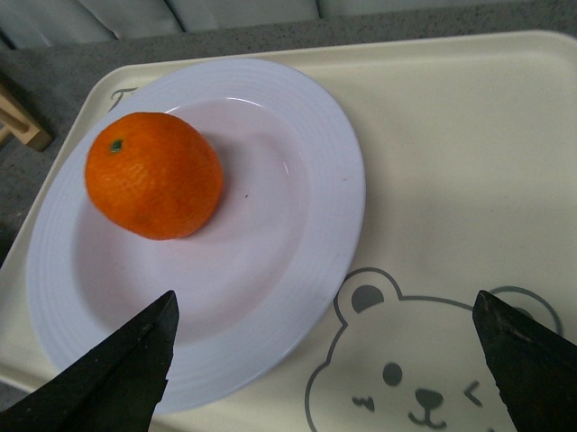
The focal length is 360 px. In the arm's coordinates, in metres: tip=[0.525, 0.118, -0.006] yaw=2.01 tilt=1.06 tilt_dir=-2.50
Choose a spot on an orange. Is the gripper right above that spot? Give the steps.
Orange: at (153, 171)
Going straight down, the gripper lands at: (365, 350)
Gap right in the image ≈ -0.090 m
Gap up in the image ≈ 0.080 m
Image right, in the arm's axes = (cos(yaw), sin(yaw)) = (cos(2.01), sin(2.01)) = (-0.425, 0.905)
Image up, in the arm's axes = (-sin(yaw), cos(yaw)) = (-0.905, -0.425)
Move = gap right × image right + gap up × image up = -0.090 × (-0.425, 0.905) + 0.080 × (-0.905, -0.425) = (-0.034, -0.115) m
Goal = tip + move = (0.525, 0.118) + (-0.034, -0.115) = (0.491, 0.003) m
Length of the move = √((-0.034)² + (-0.115)²) = 0.120 m
Lined up (within 0.02 m)? 0.120 ≥ 0.02, so no
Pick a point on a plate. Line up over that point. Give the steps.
Plate: at (257, 276)
Going straight down, the gripper lands at: (365, 350)
Gap right in the image ≈ -0.055 m
Gap up in the image ≈ 0.039 m
Image right, in the arm's axes = (cos(yaw), sin(yaw)) = (cos(2.01), sin(2.01)) = (-0.425, 0.905)
Image up, in the arm's axes = (-sin(yaw), cos(yaw)) = (-0.905, -0.425)
Move = gap right × image right + gap up × image up = -0.055 × (-0.425, 0.905) + 0.039 × (-0.905, -0.425) = (-0.012, -0.066) m
Goal = tip + move = (0.525, 0.118) + (-0.012, -0.066) = (0.513, 0.052) m
Length of the move = √((-0.012)² + (-0.066)²) = 0.067 m
Already lined up (within 0.02 m)? 0.067 ≥ 0.02, so no
